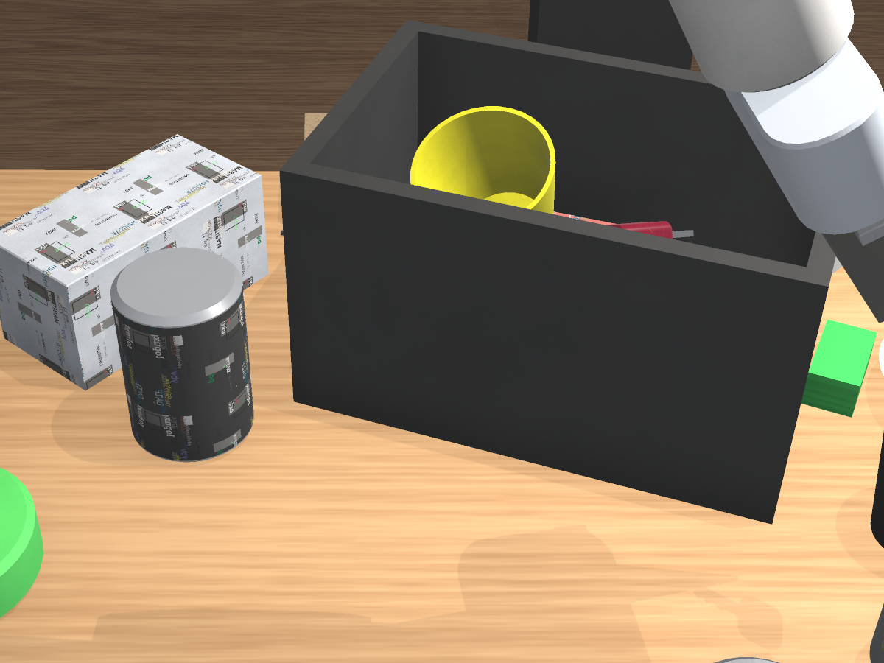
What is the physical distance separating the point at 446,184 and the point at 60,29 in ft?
6.351

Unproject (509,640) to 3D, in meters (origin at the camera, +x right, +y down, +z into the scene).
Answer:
(0.035, 0.162, 0.735)

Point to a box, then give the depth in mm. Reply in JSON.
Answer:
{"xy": [110, 233], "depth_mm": 875}

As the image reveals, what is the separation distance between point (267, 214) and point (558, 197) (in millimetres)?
230

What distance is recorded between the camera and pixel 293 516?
80.2 cm

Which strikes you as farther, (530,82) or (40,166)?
(40,166)

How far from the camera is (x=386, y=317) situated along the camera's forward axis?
0.811 m

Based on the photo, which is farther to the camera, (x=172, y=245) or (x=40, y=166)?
(x=40, y=166)

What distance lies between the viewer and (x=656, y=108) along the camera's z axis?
884 millimetres

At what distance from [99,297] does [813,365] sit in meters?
0.445

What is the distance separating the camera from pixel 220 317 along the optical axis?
30.60 inches

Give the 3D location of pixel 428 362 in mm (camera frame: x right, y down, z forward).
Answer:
(-8, 18, 821)

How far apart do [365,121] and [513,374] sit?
18.2 cm

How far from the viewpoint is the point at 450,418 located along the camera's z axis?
84.1 centimetres

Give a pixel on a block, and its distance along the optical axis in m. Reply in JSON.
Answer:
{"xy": [838, 367], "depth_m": 0.875}

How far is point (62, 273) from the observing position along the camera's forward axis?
84.1 centimetres

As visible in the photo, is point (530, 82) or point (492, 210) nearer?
point (492, 210)

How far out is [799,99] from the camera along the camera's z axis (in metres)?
0.514

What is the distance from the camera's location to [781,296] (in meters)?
0.712
